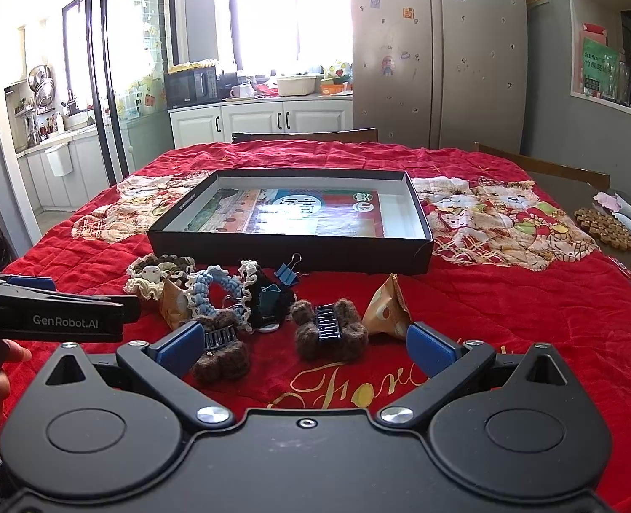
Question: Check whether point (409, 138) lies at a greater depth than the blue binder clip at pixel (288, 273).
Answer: yes

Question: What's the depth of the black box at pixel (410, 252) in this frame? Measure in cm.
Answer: I'd say 30.1 centimeters.

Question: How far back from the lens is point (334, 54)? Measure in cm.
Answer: Around 197.2 centimeters.

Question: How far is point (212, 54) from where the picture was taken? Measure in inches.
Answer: Its depth is about 79.8 inches.

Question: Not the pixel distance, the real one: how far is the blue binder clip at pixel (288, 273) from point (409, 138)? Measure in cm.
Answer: Roughly 138.2 centimeters.

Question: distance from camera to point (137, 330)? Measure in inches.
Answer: 10.0 inches.

